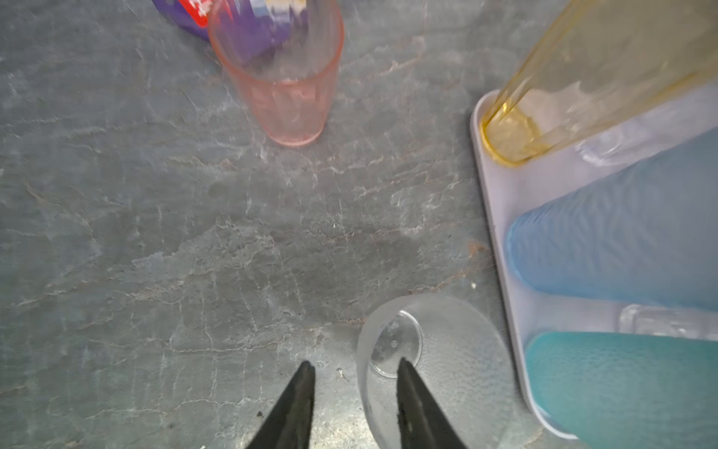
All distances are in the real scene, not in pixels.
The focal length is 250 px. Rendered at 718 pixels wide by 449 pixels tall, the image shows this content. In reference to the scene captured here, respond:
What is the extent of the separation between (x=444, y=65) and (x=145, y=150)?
270 millimetres

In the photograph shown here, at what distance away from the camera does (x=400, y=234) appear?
0.208 m

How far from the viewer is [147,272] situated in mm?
178

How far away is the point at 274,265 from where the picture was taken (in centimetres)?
19.0

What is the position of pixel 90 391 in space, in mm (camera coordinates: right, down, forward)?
(-171, 98, 160)

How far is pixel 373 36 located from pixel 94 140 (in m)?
0.246

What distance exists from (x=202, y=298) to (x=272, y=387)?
0.077 m

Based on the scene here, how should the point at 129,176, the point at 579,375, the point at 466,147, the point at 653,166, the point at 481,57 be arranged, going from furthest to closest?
the point at 481,57 > the point at 466,147 > the point at 129,176 > the point at 579,375 > the point at 653,166

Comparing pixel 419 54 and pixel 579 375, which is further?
pixel 419 54

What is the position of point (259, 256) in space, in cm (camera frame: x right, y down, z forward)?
(-7.4, 2.0, 19.0)

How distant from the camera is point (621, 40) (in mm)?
118

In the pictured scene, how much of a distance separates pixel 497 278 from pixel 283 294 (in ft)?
0.575

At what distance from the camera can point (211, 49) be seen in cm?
21.6

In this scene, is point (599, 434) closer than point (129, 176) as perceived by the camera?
Yes

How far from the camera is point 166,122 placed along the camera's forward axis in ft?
0.653

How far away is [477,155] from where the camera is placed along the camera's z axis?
8.73 inches

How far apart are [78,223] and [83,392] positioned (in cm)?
10.4

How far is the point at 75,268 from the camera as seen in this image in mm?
172

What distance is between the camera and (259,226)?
0.636 ft

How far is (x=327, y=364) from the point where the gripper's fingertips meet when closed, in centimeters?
9.9

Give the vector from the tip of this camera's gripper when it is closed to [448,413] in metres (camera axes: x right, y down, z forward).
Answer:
(0.049, 0.040, 0.037)

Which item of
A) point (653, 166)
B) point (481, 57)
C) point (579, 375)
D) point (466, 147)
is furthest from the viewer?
point (481, 57)

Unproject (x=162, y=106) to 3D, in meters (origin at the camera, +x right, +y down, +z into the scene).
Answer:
(-0.156, -0.091, 0.201)

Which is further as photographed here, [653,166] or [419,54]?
[419,54]

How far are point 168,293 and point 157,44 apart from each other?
0.630 ft

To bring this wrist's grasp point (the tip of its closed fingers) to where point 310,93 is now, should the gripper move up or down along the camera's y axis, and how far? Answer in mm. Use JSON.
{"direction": "up", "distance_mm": 123}

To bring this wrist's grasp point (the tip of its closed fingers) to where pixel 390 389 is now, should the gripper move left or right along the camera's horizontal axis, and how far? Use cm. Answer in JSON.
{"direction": "right", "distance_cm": 2.5}
